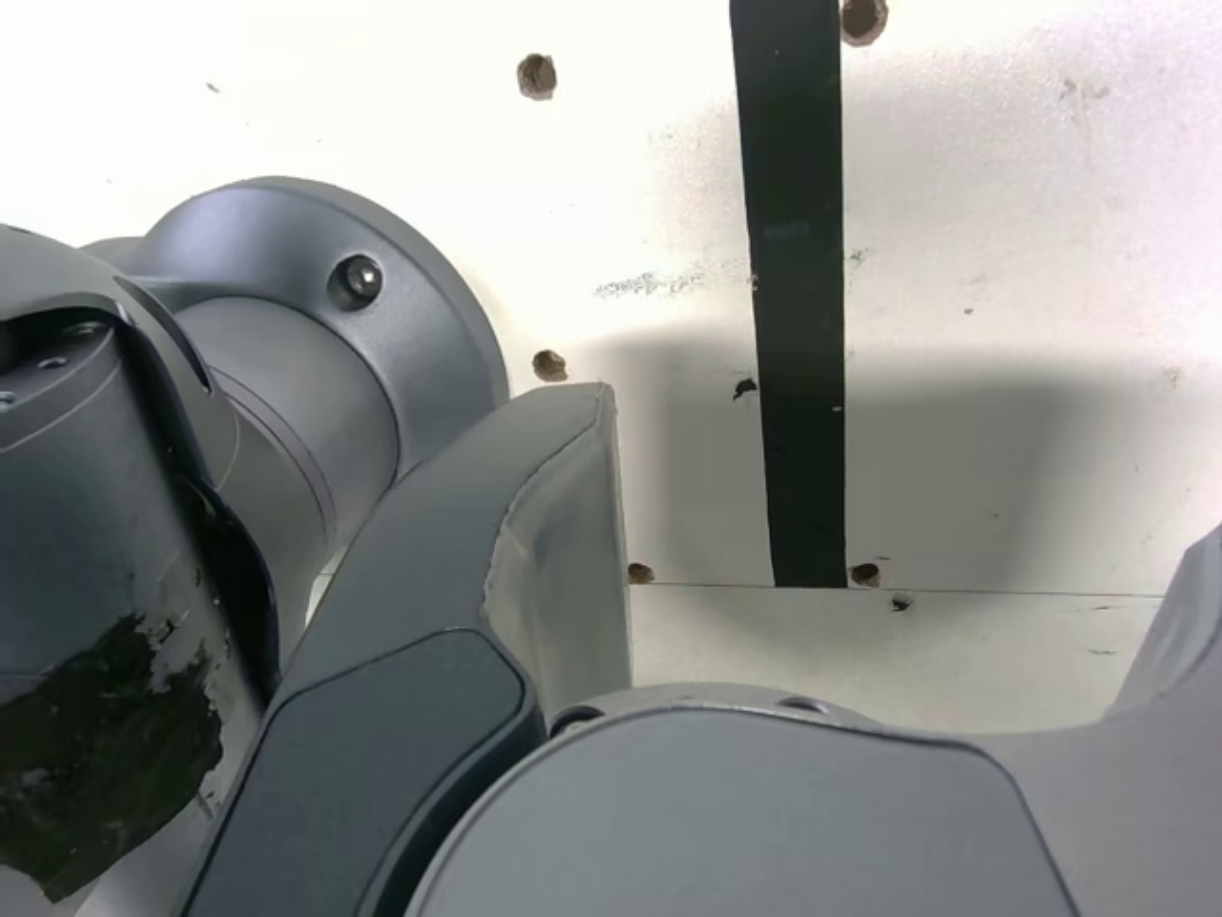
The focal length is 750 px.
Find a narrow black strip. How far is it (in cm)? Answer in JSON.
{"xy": [787, 39], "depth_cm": 14.2}
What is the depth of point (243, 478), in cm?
13.2
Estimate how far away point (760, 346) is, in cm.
17.6
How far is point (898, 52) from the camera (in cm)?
13.9
